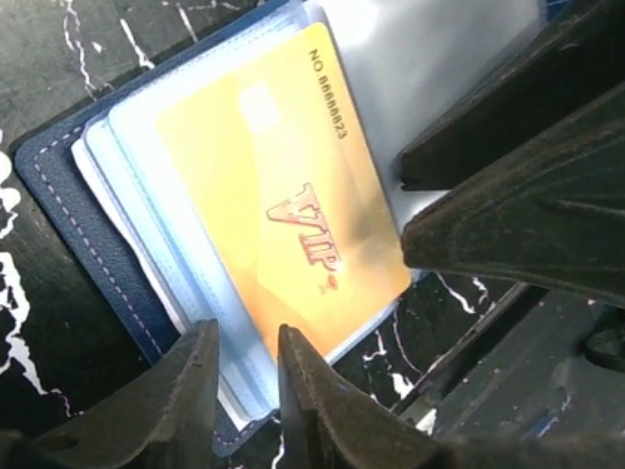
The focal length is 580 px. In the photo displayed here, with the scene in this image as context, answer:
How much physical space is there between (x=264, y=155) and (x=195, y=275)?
35 mm

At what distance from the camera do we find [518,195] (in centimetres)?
13.8

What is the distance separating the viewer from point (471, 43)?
0.626 ft

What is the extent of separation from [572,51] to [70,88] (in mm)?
125

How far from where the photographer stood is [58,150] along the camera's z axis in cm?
12.6

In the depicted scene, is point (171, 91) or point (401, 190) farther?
point (401, 190)

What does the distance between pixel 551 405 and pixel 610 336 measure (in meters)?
0.05

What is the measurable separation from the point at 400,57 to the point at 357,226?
50 mm

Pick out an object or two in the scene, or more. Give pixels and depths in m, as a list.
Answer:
- yellow credit card (287, 204): 0.154 m

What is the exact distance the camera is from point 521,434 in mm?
280

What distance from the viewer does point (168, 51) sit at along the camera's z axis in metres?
0.14

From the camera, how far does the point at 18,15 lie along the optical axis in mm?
120

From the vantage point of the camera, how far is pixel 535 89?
16.4cm

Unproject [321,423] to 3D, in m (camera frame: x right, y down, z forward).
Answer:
(0.001, 0.028, 0.084)

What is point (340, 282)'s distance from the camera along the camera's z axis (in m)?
0.17

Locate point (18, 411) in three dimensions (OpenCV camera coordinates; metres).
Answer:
(-0.072, 0.043, 0.133)

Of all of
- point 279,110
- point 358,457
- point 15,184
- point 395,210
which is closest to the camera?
point 358,457

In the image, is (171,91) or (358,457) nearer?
(358,457)
